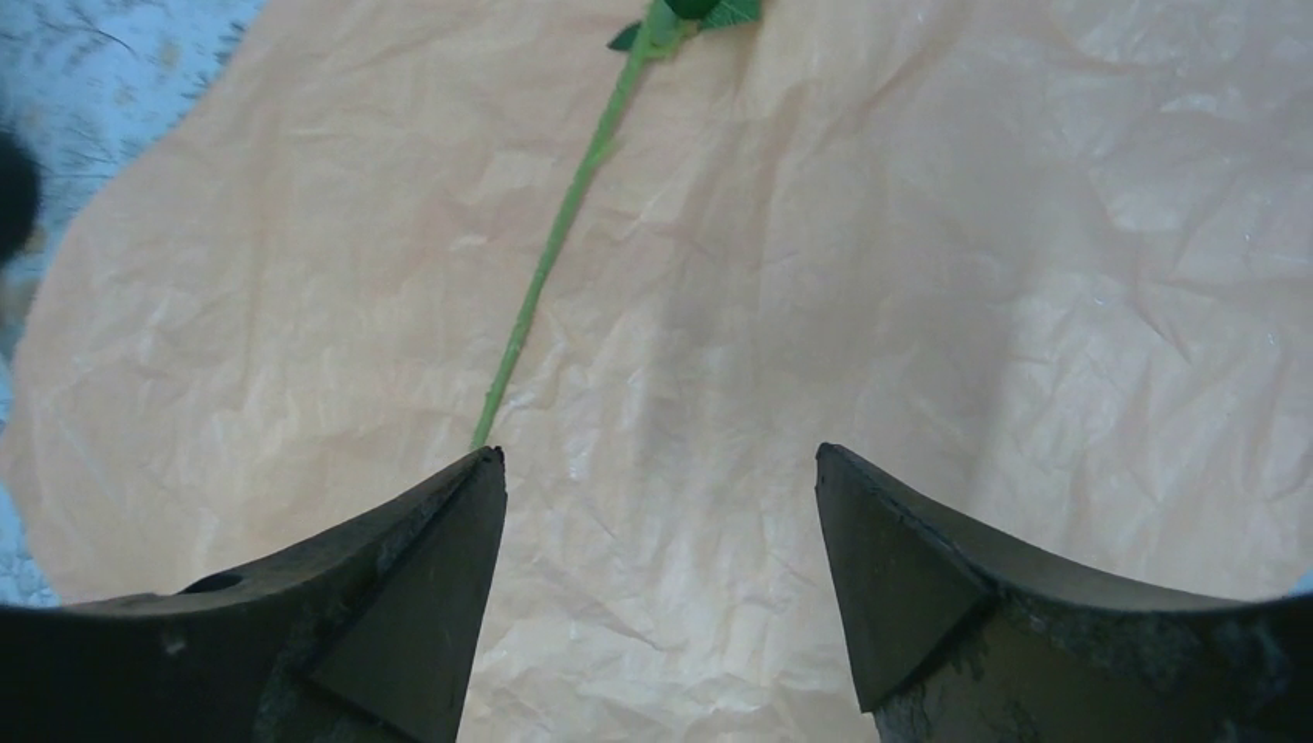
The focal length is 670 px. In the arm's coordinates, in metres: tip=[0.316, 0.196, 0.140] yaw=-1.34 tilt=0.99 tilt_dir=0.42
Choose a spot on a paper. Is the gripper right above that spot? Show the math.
Paper: pixel (937, 251)
Where the gripper would land: (754, 451)
Offset right in the image ≈ 0.071 m
Offset up in the image ≈ 0.072 m
Image right, in the arm's axes = (cos(yaw), sin(yaw)) = (cos(-1.34), sin(-1.34)) = (0.229, -0.973)
Image up, in the arm's axes = (-sin(yaw), cos(yaw)) = (0.973, 0.229)
Move = offset right × image right + offset up × image up = 0.071 × (0.229, -0.973) + 0.072 × (0.973, 0.229) = (0.086, -0.053) m
Target = tip + move = (0.316, 0.196) + (0.086, -0.053) = (0.402, 0.143) m
Length of the move = √(0.086² + (-0.053)²) = 0.101 m
Lined up (within 0.02 m)? 0.101 ≥ 0.02, so no
